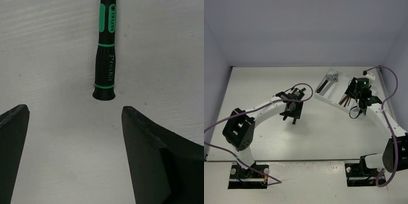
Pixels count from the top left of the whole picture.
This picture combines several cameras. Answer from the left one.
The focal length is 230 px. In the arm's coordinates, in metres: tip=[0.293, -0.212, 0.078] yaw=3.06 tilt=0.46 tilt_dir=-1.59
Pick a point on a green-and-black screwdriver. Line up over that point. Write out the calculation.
Green-and-black screwdriver: at (107, 39)
Going straight down, the gripper lands at: (79, 76)
Offset right in the image: about 0.022 m
Offset up in the image: about 0.036 m
Image right, in the arm's axes = (cos(yaw), sin(yaw)) = (cos(3.06), sin(3.06)) = (-0.997, 0.082)
Image up, in the arm's axes = (-sin(yaw), cos(yaw)) = (-0.082, -0.997)
Move = offset right * image right + offset up * image up = 0.022 * (-0.997, 0.082) + 0.036 * (-0.082, -0.997) = (-0.025, -0.034) m
New position = tip + move = (0.293, -0.212) + (-0.025, -0.034) = (0.268, -0.246) m
Length of the move = sqrt((-0.025)^2 + (-0.034)^2) = 0.042 m
Lined up before the move (within 0.02 m)? 0.042 >= 0.02, so no
